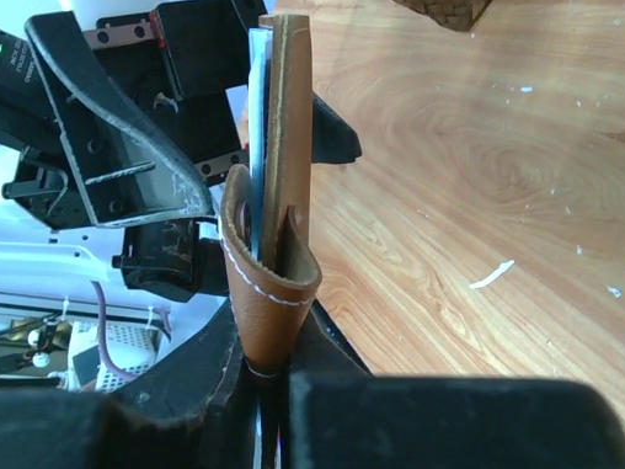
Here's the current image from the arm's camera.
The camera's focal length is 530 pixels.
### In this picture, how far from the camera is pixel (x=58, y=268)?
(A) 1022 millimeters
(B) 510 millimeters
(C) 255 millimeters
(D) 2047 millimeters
B

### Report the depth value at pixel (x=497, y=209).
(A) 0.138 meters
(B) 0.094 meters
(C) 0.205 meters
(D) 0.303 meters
D

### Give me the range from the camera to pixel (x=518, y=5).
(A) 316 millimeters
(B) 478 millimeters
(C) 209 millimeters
A

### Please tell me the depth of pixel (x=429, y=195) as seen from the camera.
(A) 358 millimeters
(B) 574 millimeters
A

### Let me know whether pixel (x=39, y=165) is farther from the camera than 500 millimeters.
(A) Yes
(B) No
B

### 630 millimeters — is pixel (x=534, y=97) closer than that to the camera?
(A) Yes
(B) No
A

